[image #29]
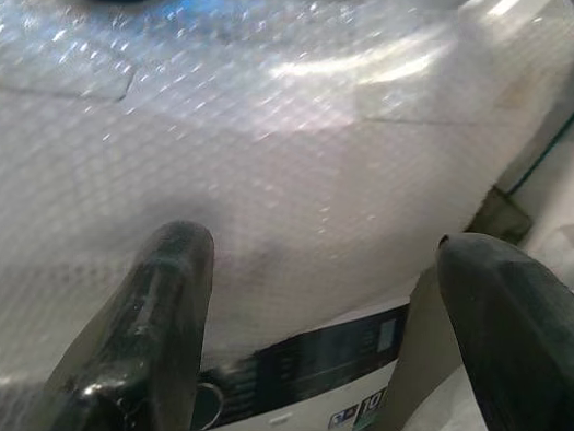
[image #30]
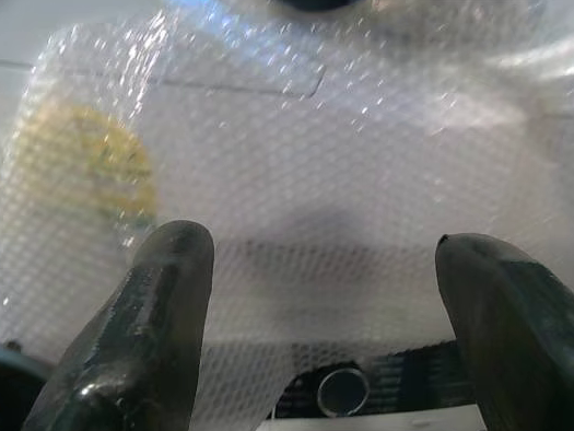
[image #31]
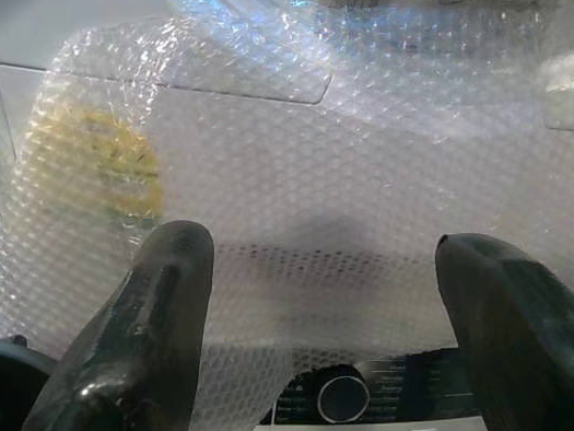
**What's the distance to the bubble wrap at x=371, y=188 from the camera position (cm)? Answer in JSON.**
{"answer_cm": 27.8}

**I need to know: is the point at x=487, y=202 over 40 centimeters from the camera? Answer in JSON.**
{"answer": false}

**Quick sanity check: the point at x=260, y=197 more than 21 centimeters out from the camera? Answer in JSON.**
{"answer": true}

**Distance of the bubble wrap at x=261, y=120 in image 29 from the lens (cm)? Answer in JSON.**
{"answer_cm": 25.0}

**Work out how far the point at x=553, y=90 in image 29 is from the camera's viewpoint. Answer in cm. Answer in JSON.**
{"answer_cm": 38.1}

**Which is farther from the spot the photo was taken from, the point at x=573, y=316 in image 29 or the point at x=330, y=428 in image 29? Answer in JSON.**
{"answer": "point at x=330, y=428 in image 29"}

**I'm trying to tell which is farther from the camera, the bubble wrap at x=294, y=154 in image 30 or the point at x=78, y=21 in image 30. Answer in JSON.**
{"answer": "bubble wrap at x=294, y=154 in image 30"}

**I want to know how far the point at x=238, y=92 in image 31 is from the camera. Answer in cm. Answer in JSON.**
{"answer_cm": 24.2}

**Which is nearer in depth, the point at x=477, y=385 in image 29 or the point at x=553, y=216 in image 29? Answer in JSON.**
{"answer": "point at x=477, y=385 in image 29"}

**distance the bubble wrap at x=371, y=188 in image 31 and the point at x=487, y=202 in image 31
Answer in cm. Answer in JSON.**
{"answer_cm": 8.3}

